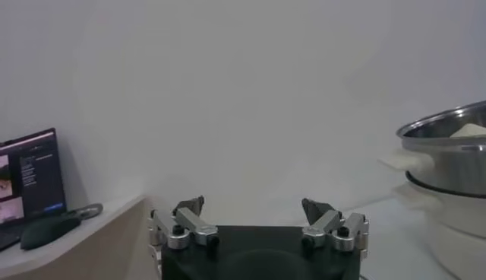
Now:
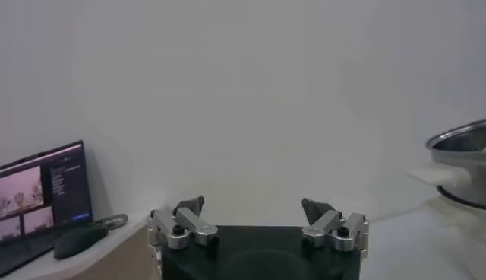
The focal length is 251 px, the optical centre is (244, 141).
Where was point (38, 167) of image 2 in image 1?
[5, 156]
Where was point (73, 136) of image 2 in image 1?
[46, 124]
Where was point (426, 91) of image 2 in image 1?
[401, 82]
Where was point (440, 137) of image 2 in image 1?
[411, 126]
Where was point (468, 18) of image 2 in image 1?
[441, 12]
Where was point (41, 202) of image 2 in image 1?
[10, 193]
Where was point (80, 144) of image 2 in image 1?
[52, 132]
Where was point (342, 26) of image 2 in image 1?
[321, 15]
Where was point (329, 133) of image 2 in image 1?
[307, 122]
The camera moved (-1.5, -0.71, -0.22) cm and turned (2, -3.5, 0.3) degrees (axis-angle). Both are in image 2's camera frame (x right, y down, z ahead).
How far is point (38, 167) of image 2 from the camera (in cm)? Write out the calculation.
Match in image 1: (5, 156)
Lens distortion: small
With the camera's turn undone = (5, 156) rotated by (-2, 3.5, -0.3) degrees = (32, 165)
Disparity in x = 32 − 38 = -6 px, too small to triangulate
Depth by eye ≈ 77.0 cm
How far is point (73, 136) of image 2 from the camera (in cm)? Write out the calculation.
Match in image 1: (46, 124)
Lens distortion: small
With the camera's turn undone = (46, 124) rotated by (-2, 3.5, -0.3) degrees = (70, 134)
Disparity in x = 70 − 73 = -3 px, too small to triangulate
Depth by eye ≈ 77.9 cm
